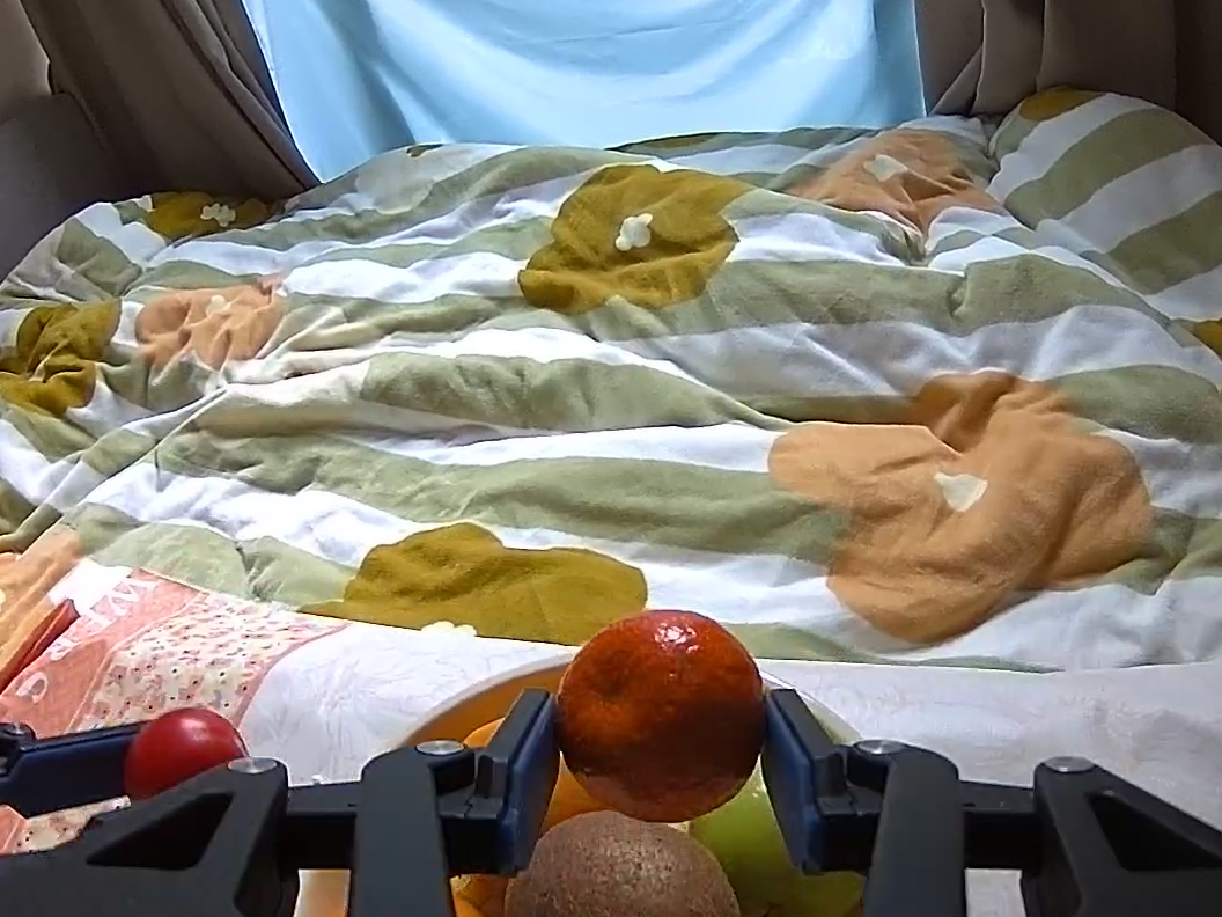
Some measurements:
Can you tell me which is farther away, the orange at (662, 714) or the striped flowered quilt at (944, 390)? The striped flowered quilt
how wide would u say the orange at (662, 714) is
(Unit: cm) Approximately 3.3 cm
